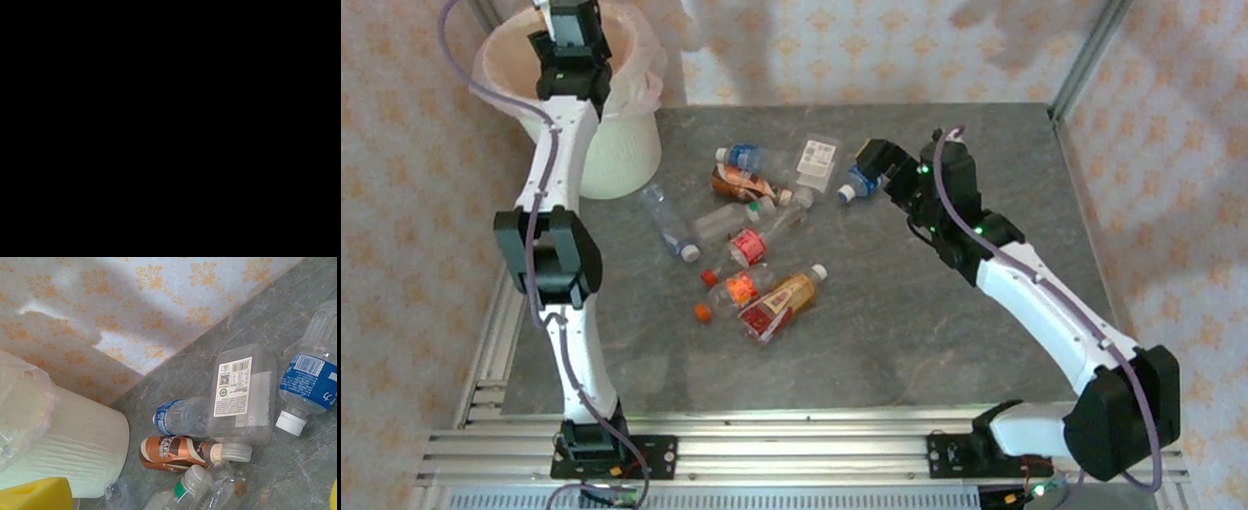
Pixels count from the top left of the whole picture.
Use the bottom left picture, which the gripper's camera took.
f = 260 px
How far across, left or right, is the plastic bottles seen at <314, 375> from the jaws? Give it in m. 0.125 metres to the right.
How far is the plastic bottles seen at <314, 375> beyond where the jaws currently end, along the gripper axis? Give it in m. Approx. 0.195 metres.
